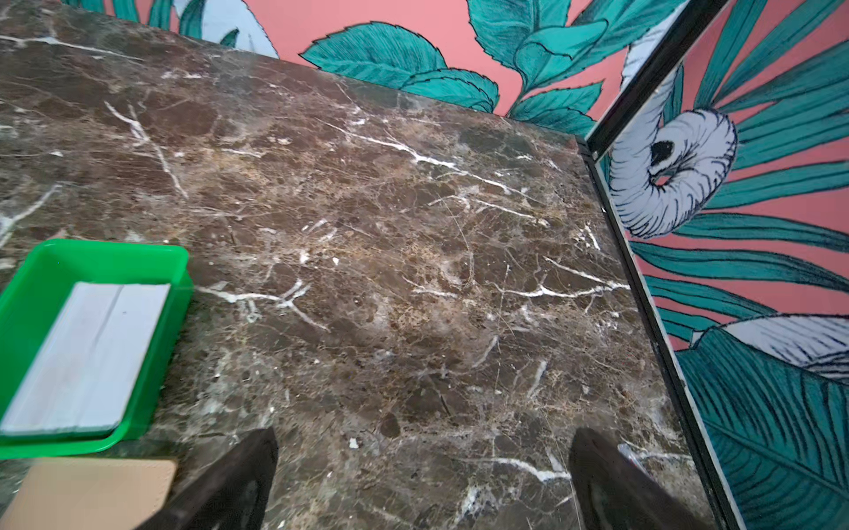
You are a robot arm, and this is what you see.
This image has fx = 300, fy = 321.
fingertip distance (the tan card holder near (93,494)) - 0.236 m
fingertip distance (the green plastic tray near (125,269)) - 0.266 m
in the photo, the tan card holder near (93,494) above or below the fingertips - below
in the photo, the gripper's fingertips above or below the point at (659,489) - above
